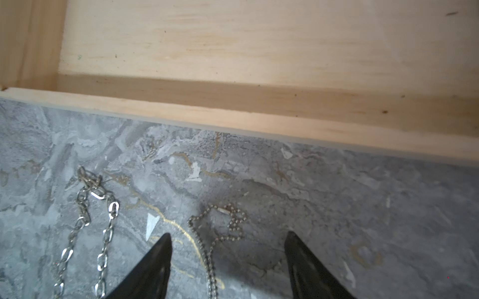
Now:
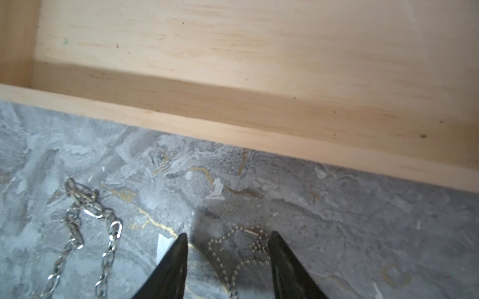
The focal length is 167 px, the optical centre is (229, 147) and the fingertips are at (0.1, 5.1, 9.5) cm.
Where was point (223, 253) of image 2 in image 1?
[201, 230]
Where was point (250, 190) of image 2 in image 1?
[223, 172]
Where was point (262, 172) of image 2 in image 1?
[233, 154]
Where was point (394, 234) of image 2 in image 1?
[363, 212]
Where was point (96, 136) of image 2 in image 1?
[101, 131]
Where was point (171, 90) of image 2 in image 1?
[156, 88]
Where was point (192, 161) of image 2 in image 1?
[174, 148]
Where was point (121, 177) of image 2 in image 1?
[119, 164]
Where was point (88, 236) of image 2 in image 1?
[94, 215]
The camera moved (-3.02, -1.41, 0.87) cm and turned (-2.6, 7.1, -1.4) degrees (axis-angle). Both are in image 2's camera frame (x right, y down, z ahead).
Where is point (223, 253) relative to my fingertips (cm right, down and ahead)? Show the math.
Same point in image 1: (201, 230)
Lens distortion: small
With the camera's turn undone = (201, 230) rotated by (2.6, -7.1, 1.4) degrees = (178, 222)
Parallax in x = 178 - 223 = -45 px
Pixels from centre = 178 - 229 = -51 px
Depth = (focal length · move right - pixels from centre · move ahead) / parallax = (167 · (-3.02) - (-51) · 0.87) / (-45) = (-504.34 - (-44.37)) / (-45) = -459.97 / (-45) = 10.2 cm
Right of the camera ≈ -0.4 cm
Down from the camera ≈ 6.0 cm
From the fingertips = (right, down, depth) - fingertips = (-0.4, 6.0, 10.2) - (0.1, 5.1, 9.5) = (-0.5, 0.9, 0.7) cm
Between the fingers? maybe
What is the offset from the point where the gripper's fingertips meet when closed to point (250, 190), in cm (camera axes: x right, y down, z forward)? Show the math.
Same point in image 1: (223, 172)
Lens distortion: small
With the camera's turn undone = (223, 172) rotated by (2.6, -7.1, 1.4) degrees = (202, 164)
Parallax in x = 202 - 250 = -48 px
Pixels from centre = 202 - 229 = -27 px
Depth = (focal length · move right - pixels from centre · move ahead) / parallax = (167 · (-3.02) - (-27) · 0.87) / (-48) = (-504.34 - (-23.49)) / (-48) = -480.85 / (-48) = 10.0 cm
Right of the camera ≈ 1.2 cm
Down from the camera ≈ 2.4 cm
From the fingertips = (right, down, depth) - fingertips = (1.2, 2.4, 10.0) - (0.1, 5.1, 9.5) = (1.1, -2.7, 0.5) cm
Between the fingers? no
